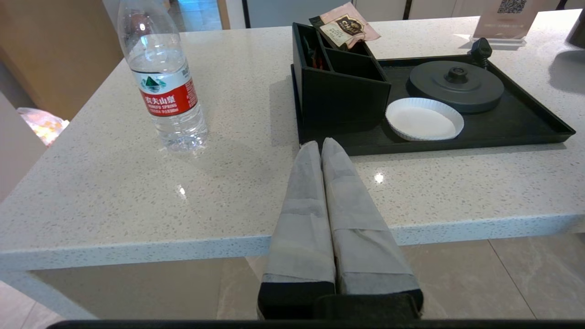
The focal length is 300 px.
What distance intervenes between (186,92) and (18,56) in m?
1.89

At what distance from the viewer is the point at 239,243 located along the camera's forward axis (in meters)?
0.31

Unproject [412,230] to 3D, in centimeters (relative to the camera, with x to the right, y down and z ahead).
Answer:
(12.5, 6.6, 31.5)

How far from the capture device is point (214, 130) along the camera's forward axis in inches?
17.32

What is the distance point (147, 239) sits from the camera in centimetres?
31.4

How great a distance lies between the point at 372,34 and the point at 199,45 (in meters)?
0.40

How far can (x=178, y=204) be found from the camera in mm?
344

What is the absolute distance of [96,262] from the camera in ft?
1.08

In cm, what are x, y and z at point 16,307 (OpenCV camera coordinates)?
(-107.8, 54.3, 115.3)

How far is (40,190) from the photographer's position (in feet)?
1.22

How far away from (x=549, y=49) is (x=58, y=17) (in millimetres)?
2462

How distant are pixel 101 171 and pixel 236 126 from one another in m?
0.19

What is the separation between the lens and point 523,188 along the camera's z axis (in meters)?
0.34

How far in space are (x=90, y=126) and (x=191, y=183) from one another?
0.23 meters

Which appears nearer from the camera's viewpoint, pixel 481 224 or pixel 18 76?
pixel 481 224

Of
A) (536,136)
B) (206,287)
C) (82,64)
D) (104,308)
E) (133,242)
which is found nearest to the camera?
(133,242)

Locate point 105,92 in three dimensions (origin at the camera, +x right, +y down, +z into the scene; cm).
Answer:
(-34.2, -13.7, 53.8)

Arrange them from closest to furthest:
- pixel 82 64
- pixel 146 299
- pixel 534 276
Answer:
pixel 146 299, pixel 534 276, pixel 82 64

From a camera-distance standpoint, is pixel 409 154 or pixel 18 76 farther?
pixel 18 76

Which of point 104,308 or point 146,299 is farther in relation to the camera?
point 146,299

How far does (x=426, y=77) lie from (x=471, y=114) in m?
0.10

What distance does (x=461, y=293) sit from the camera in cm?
118.7

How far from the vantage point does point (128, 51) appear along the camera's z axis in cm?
31.1
